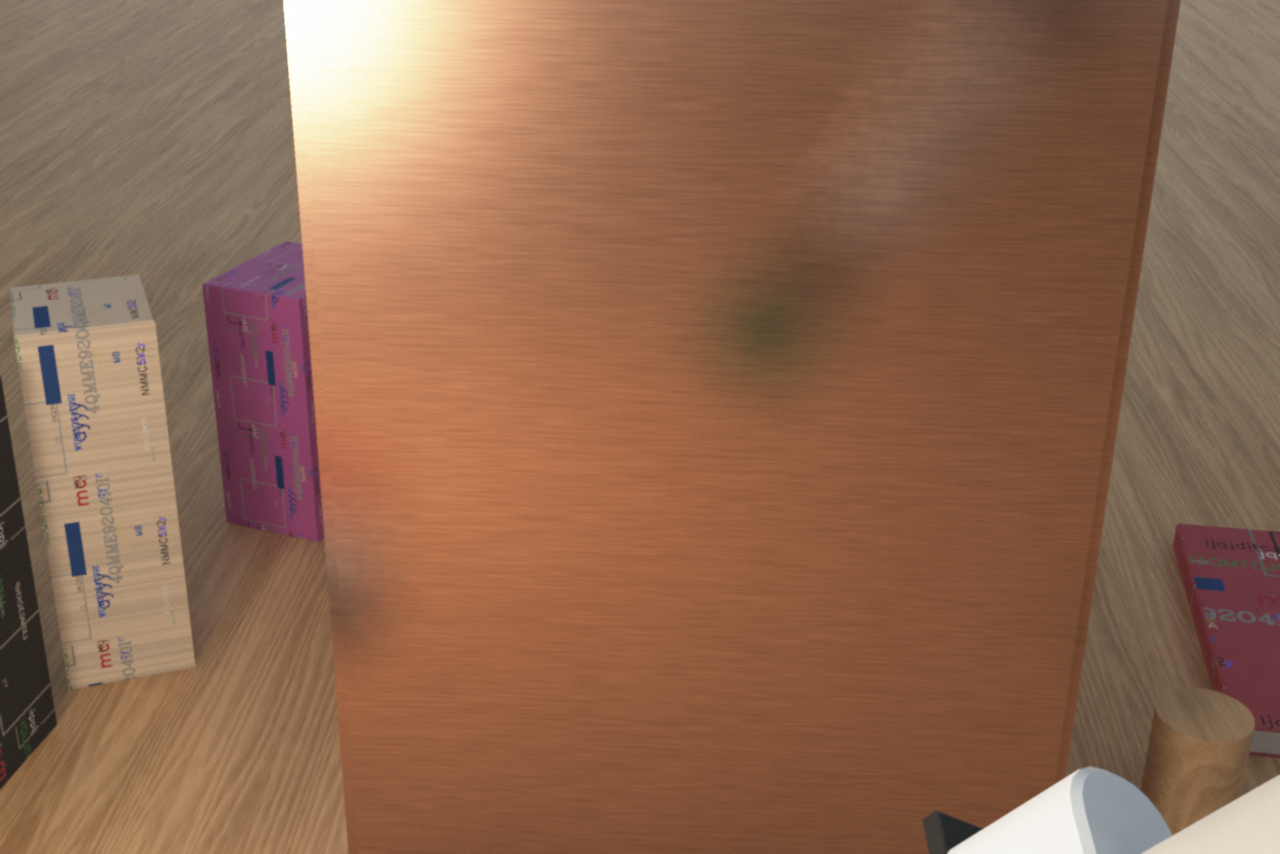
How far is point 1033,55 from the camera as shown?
0.59 metres

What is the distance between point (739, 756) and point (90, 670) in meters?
0.38

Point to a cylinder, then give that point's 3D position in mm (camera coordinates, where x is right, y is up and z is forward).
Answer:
(1196,754), at (261, -153, 771)

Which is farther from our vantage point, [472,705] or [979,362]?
[472,705]

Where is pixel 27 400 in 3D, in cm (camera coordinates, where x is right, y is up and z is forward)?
(-30.3, 1.3, 81.4)

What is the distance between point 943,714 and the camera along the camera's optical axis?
2.308ft

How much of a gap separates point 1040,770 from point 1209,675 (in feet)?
0.80

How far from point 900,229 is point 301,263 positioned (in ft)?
1.69

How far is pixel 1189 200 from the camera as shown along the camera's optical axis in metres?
1.75

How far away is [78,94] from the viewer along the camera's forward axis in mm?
2111

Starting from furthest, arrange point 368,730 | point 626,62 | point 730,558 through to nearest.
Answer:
point 368,730
point 730,558
point 626,62

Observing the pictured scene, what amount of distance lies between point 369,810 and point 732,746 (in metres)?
0.17

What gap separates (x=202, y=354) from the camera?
131.9cm

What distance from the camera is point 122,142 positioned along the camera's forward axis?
190.2 cm

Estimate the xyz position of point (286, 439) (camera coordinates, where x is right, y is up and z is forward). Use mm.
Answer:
(-218, -8, 1014)

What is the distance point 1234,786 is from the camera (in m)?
0.78

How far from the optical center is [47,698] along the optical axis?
84.3 centimetres

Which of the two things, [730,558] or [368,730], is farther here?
[368,730]
